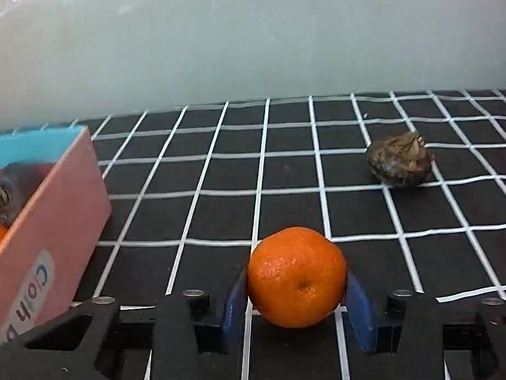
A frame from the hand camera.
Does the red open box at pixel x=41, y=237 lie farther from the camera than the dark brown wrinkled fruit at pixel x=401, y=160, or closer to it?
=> closer
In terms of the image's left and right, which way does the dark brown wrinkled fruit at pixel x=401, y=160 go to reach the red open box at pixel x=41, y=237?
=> left
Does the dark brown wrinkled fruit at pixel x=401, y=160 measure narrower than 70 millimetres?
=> yes
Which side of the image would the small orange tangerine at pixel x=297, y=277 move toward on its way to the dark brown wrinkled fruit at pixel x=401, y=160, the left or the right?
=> right
